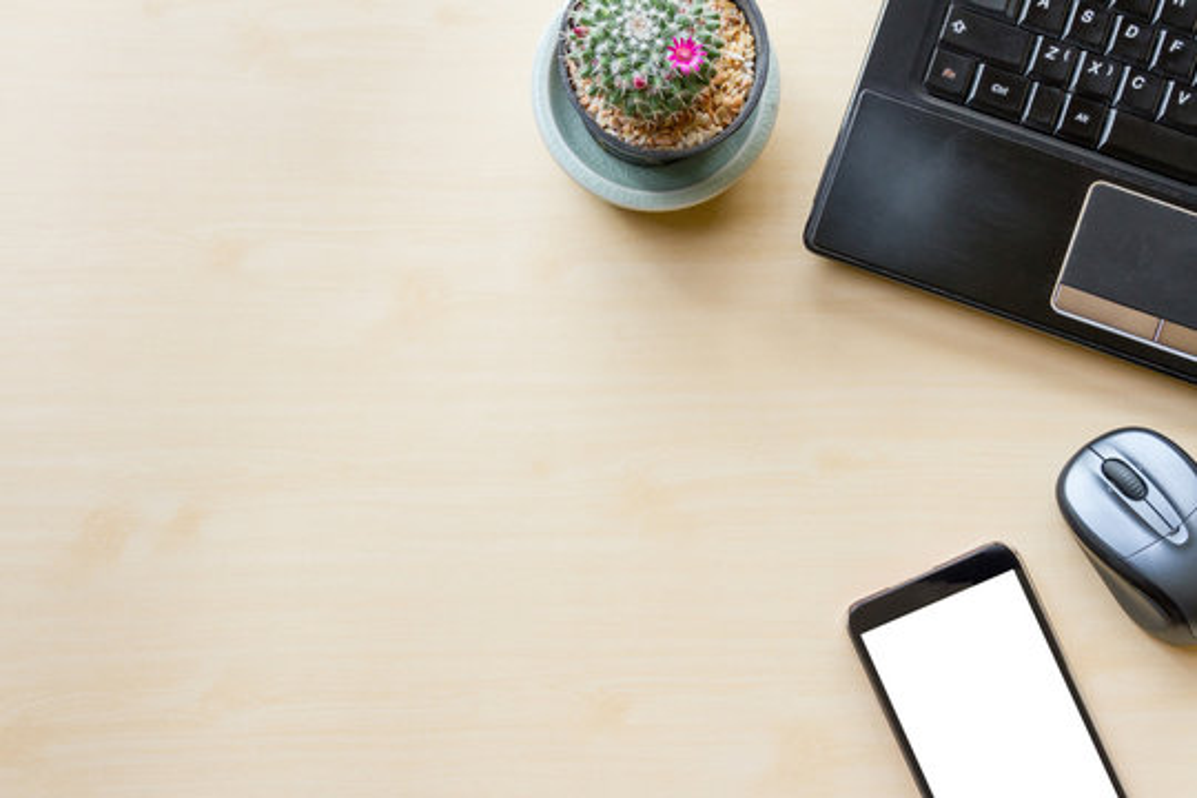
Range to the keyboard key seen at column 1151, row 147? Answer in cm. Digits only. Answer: 63.7
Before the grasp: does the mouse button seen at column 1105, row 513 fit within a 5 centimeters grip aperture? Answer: yes
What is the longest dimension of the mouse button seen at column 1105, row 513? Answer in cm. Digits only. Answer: 4.3
